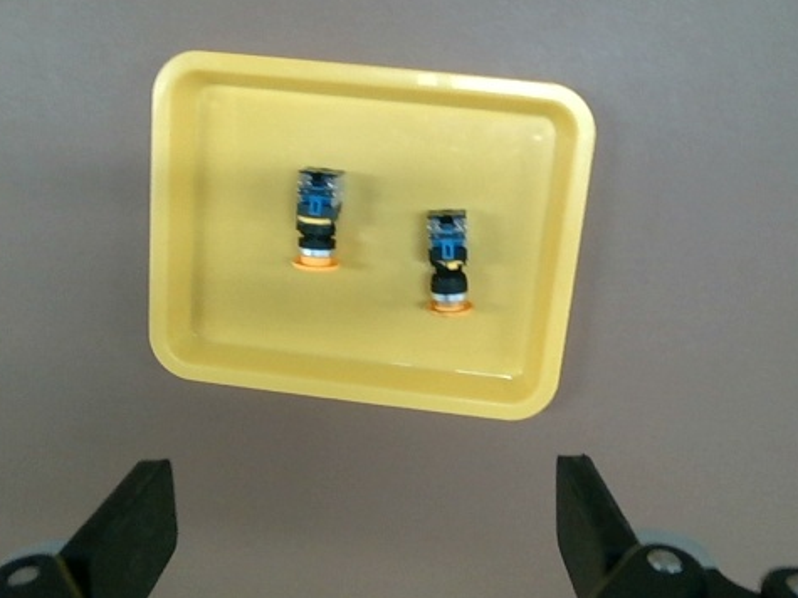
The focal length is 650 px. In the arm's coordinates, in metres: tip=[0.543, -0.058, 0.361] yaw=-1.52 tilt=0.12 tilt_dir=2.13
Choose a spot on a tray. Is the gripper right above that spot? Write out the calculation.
Tray: at (422, 141)
Spot straight below the gripper: (438, 236)
Error right in the picture: about -0.014 m
Error up in the picture: about 0.068 m
Picture right, in the arm's axes = (cos(yaw), sin(yaw)) = (cos(-1.52), sin(-1.52)) = (0.051, -0.999)
Picture up, in the arm's axes = (-sin(yaw), cos(yaw)) = (0.999, 0.051)
Move = error right * picture right + error up * picture up = -0.014 * (0.051, -0.999) + 0.068 * (0.999, 0.051) = (0.067, 0.017) m
Target = tip + move = (0.543, -0.058) + (0.067, 0.017) = (0.610, -0.041) m
Length of the move = sqrt(0.067^2 + 0.017^2) = 0.069 m
Lined up (within 0.02 m)? 0.069 >= 0.02, so no
